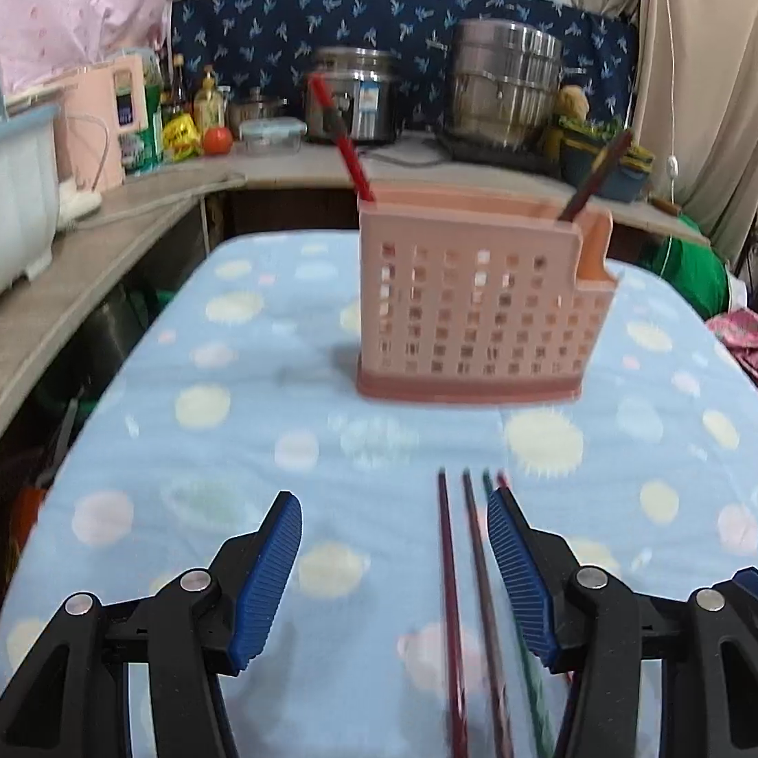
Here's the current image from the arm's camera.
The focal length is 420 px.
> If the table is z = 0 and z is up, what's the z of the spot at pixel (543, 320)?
It's 0.076 metres up.
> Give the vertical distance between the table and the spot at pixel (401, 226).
Its height is 0.134 metres.
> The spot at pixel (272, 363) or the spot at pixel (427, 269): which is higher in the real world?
It's the spot at pixel (427, 269).
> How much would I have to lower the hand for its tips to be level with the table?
The tips are 0.108 metres up.
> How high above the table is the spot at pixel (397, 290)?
It's 0.091 metres up.
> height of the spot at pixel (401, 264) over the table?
It's 0.109 metres up.
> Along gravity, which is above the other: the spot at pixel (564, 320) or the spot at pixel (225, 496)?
The spot at pixel (564, 320) is higher.
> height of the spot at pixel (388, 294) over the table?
It's 0.086 metres up.
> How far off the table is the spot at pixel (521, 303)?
Its height is 0.089 metres.
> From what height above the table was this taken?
It's 0.221 metres up.
